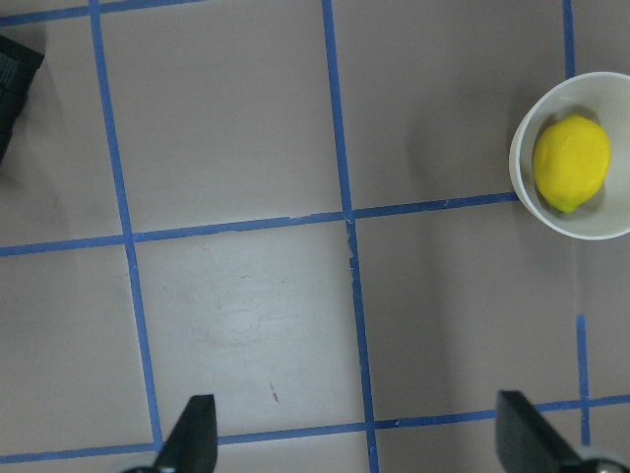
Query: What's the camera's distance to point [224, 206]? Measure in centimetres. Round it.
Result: 49 centimetres
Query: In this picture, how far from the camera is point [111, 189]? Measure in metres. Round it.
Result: 0.49 metres
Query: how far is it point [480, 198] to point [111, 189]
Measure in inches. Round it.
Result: 16 inches
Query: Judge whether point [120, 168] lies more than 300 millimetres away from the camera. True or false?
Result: True
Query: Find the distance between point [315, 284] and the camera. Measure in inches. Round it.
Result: 20 inches
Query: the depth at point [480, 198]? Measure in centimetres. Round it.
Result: 49 centimetres
